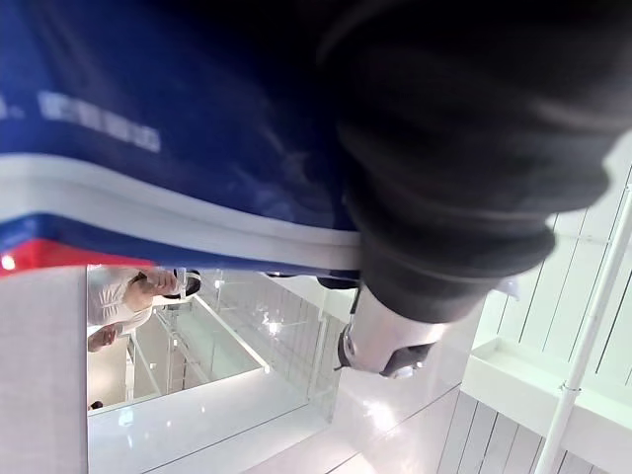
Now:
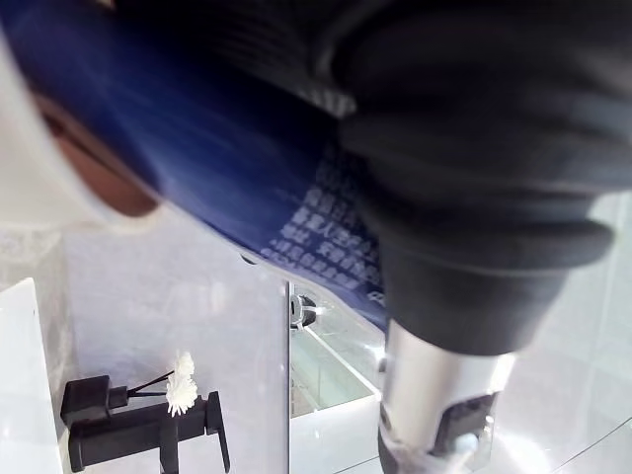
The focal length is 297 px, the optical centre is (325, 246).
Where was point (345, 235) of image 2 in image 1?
moved
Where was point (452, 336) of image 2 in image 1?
on the gripper
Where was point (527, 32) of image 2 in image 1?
on the gripper
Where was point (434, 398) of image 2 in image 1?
moved
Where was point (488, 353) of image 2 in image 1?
on the gripper
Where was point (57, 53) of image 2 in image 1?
out of view
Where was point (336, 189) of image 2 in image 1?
moved
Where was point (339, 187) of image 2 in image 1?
moved
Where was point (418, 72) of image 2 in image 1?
on the gripper
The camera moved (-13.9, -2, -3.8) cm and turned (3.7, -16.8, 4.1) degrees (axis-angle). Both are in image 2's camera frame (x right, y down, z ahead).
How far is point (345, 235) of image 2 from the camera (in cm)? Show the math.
Same point in image 1: it moved, so can't triangulate
Depth ≈ 6.4 cm
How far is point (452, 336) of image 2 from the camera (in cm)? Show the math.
Same point in image 1: it moves with the camera, so can't triangulate
Depth ≈ 6.1 cm
